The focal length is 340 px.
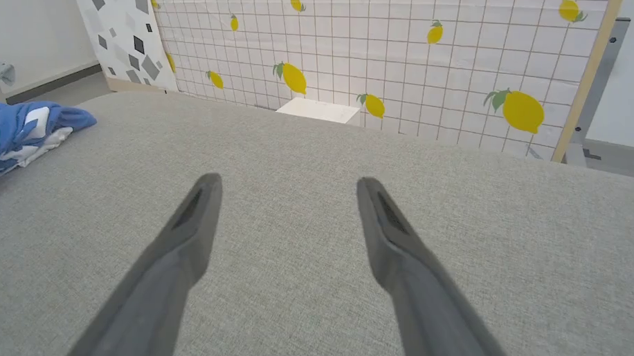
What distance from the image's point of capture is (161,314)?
6.9 cm

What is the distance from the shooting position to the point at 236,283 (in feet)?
0.788

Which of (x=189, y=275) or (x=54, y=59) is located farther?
(x=54, y=59)

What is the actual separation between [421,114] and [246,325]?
788 mm

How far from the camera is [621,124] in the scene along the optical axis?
34.11 inches

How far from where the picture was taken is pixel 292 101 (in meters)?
1.038

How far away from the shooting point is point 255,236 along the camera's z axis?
10.76 inches

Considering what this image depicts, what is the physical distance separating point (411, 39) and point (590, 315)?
70.7 cm

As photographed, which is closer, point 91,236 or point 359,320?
point 359,320

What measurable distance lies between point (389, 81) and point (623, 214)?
0.650 m

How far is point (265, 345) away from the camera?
0.682 ft

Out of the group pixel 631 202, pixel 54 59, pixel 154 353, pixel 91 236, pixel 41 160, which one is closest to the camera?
pixel 154 353

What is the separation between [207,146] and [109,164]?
0.115 meters

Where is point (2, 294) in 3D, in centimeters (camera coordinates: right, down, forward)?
(-24.5, 9.3, 24.2)

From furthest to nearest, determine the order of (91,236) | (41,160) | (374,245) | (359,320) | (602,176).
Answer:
(41,160)
(602,176)
(91,236)
(359,320)
(374,245)

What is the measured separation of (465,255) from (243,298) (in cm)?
15.8

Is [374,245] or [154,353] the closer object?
[154,353]

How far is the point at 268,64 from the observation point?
1.033m

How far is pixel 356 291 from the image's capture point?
23.5 centimetres

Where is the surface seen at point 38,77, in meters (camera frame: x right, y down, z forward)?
(-1.506, -0.544, 1.640)

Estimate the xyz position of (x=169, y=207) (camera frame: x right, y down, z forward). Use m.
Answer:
(-0.136, 0.027, 0.306)

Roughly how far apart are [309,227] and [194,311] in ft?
0.346

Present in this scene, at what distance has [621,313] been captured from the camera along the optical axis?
0.733 ft
